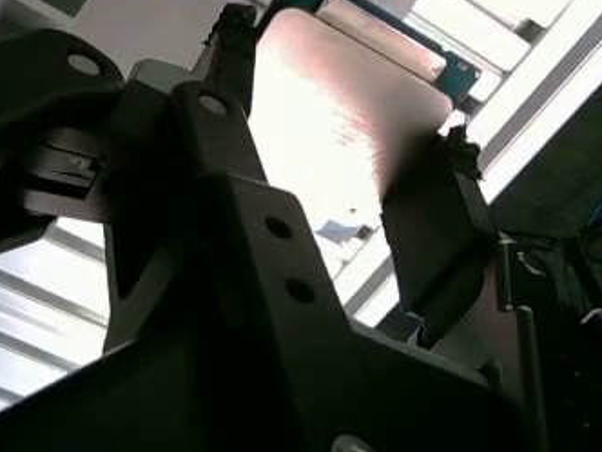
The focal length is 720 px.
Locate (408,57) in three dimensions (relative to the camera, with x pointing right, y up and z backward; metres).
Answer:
(0.021, 0.033, -0.141)

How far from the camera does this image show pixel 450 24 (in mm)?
289

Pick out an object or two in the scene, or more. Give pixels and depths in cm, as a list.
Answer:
- cpu (343, 104): 14.3 cm

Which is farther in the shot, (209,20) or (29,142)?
(209,20)

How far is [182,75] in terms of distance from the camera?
0.12 m

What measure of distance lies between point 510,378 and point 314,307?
0.03 meters

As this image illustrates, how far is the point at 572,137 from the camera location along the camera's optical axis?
1.29m

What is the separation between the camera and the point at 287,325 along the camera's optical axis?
73mm

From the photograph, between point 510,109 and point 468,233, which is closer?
point 468,233

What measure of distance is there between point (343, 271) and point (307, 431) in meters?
0.30

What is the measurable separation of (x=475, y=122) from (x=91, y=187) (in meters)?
0.24

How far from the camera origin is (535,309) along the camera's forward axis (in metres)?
0.10

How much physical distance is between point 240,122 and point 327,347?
44 millimetres

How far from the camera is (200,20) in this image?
0.913ft

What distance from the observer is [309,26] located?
0.440 feet

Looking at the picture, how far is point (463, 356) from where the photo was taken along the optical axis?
0.11m

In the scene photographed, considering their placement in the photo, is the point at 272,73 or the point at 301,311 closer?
the point at 301,311

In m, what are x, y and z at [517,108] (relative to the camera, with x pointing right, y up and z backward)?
(0.094, 0.051, -0.312)
